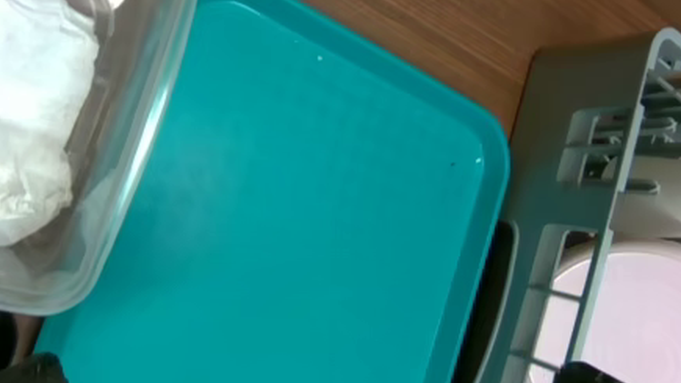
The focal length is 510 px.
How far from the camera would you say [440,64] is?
41.6cm

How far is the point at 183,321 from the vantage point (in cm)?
31.6

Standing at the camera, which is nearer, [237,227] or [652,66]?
[237,227]

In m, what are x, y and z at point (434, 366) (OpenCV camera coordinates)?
(0.076, 0.144, 0.418)

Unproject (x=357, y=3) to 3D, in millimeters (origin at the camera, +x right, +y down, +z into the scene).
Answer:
(12, -137, 374)

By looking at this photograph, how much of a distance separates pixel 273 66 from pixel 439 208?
17.6 cm

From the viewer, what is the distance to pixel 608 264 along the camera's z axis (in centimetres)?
39.6

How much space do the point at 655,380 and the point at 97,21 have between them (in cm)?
44.3

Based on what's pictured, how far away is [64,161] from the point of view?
10.37 inches

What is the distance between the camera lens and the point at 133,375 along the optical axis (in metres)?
0.301

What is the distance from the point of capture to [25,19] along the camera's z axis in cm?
23.7

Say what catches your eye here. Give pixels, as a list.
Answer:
- clear tub [146,107]

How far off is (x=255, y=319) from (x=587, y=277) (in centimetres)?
23.5

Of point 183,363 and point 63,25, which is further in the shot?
point 183,363

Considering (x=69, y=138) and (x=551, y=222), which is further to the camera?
(x=551, y=222)

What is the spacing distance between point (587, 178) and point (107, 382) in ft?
1.191

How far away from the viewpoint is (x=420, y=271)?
1.348 feet

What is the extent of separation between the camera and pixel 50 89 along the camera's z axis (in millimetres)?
249
